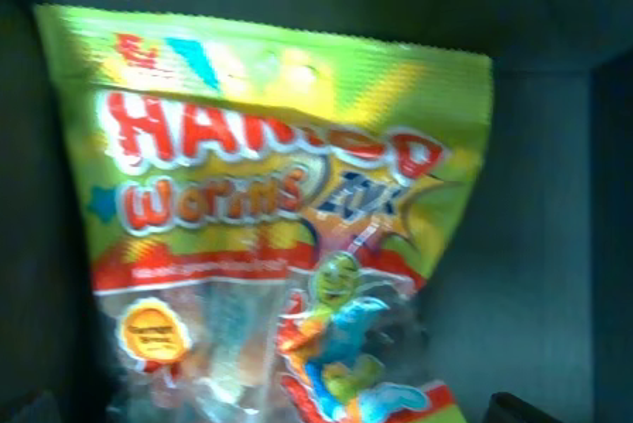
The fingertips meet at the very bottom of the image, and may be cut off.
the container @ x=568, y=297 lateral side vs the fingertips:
right
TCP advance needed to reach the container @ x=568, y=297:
79 millimetres
